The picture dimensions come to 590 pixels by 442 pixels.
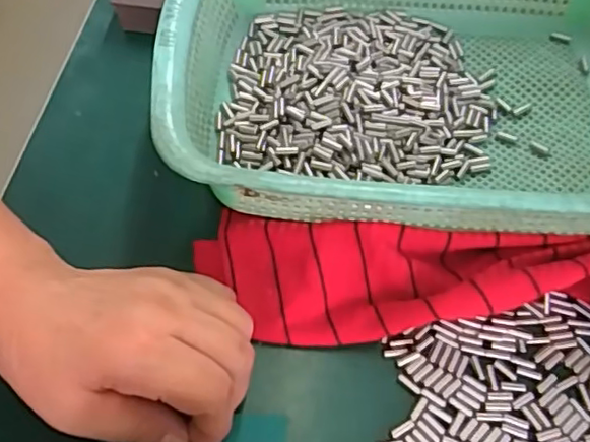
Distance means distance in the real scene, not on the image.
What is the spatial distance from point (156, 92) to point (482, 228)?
0.187m

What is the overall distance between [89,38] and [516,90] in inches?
11.61

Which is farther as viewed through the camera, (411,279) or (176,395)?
(411,279)

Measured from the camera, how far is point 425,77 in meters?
0.420

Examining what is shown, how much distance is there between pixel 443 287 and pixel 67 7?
1416 mm

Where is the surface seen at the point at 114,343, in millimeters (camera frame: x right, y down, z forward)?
(-77, 52, 264)

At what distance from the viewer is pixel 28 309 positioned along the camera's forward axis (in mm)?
280

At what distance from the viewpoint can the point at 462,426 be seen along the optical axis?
0.323 m

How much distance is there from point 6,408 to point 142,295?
0.293 ft

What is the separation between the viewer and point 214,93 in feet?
1.305

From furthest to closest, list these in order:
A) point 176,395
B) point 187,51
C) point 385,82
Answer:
1. point 385,82
2. point 187,51
3. point 176,395

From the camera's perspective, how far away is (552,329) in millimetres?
351

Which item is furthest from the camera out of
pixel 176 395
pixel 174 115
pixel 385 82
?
pixel 385 82

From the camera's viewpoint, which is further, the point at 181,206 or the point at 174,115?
the point at 181,206

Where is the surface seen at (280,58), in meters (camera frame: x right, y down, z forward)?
(-0.010, -0.109, 0.420)

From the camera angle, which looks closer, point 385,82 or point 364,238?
point 364,238

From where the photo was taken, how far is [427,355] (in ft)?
1.110

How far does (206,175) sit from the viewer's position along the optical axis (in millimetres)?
298

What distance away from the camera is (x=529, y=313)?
1.159ft

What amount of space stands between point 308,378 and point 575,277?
147mm

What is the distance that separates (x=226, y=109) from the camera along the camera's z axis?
400 millimetres

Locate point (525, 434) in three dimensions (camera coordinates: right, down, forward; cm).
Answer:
(11.4, 10.6, 32.3)

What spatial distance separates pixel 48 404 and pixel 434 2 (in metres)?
0.359
